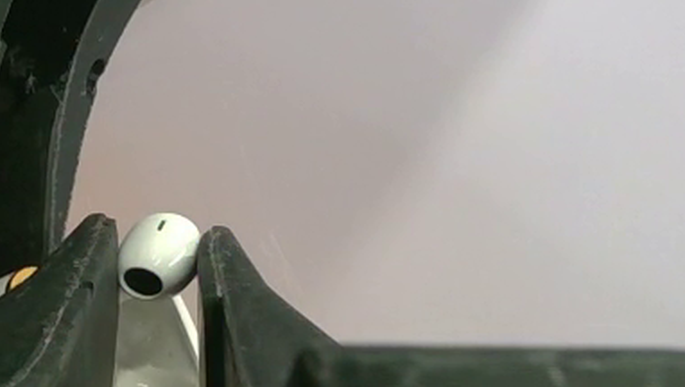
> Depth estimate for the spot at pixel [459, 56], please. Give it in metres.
0.694m.
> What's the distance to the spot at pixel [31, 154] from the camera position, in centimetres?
15.2cm.
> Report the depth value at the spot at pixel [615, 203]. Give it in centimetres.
62.5cm.
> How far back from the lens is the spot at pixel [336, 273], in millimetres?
685mm.
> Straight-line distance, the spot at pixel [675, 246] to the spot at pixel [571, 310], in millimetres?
84mm.
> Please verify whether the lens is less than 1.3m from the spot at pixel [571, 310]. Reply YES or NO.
YES.
